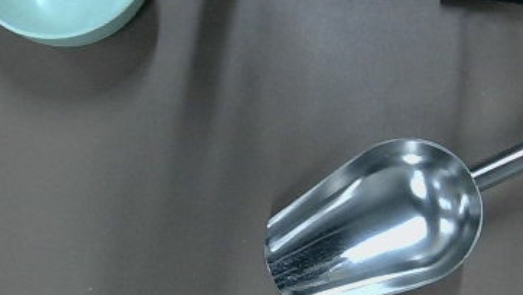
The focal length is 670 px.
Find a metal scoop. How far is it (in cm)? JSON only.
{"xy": [390, 221], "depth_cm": 45.1}
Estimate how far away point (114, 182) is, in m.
0.490
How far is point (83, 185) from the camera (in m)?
0.491
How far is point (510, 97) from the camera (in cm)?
48.4
